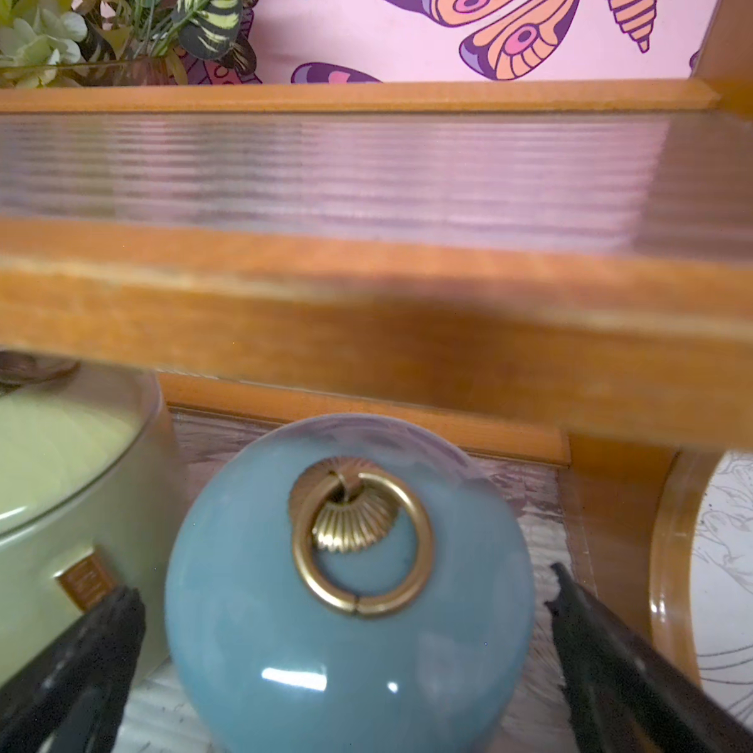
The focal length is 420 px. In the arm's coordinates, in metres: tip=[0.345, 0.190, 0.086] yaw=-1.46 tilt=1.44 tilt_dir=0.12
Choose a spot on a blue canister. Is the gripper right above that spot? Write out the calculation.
Blue canister: at (351, 582)
Spot straight below the gripper: (345, 611)
Error right in the picture ≈ 0.002 m
Error up in the picture ≈ -0.007 m (measured parallel to the ground, though from here the point appears above the landing spot)
Picture right, in the arm's axes = (cos(yaw), sin(yaw)) = (cos(-1.46), sin(-1.46)) = (0.111, -0.994)
Picture up, in the arm's axes = (-sin(yaw), cos(yaw)) = (0.994, 0.111)
Move = error right · picture right + error up · picture up = 0.002 · (0.111, -0.994) + (-0.007) · (0.994, 0.111) = (-0.007, -0.003) m
New position = tip + move = (0.345, 0.190) + (-0.007, -0.003) = (0.338, 0.187) m
Distance to move = √((-0.007)² + (-0.003)²) = 0.008 m
Lined up (within 0.02 m)? 0.008 < 0.02, so yes
